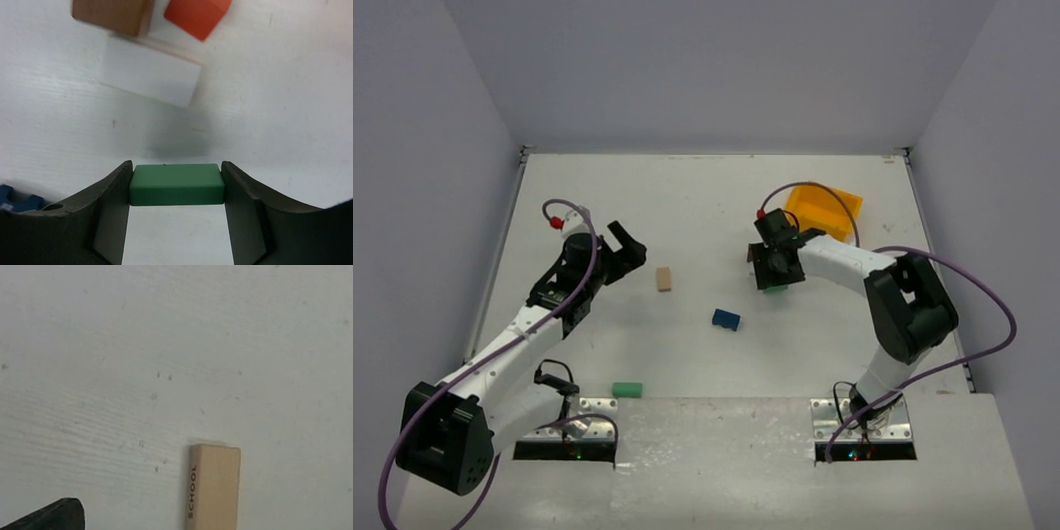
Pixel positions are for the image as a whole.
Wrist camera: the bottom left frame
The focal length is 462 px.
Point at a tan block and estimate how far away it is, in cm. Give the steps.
Location: (213, 491)
Edge pixels: (185, 490), (237, 494)
Apparent span = sqrt((237 - 185)^2 + (494 - 490)^2) = 52 px
Actual span ≈ 3.3 cm
Depth = focal length * actual span / apparent span = 462 * 3.3 / 52 = 29.3 cm
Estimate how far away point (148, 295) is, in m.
0.287
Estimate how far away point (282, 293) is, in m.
0.341
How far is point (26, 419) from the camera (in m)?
0.248
